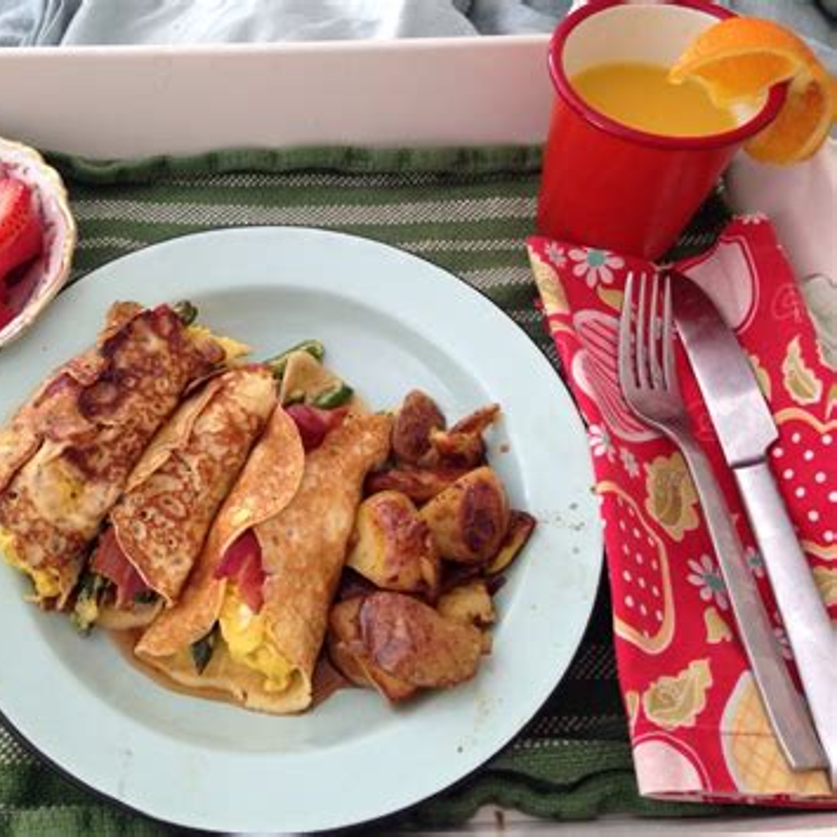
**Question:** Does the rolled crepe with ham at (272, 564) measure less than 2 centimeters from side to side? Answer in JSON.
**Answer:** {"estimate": false}

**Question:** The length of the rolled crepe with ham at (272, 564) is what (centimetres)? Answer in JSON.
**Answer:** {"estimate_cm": 11.7}

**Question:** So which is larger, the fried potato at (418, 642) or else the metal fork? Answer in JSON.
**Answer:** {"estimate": "metal fork"}

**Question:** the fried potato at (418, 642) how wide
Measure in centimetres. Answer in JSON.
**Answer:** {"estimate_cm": 2.8}

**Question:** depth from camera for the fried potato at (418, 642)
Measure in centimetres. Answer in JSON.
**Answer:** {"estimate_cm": 58.4}

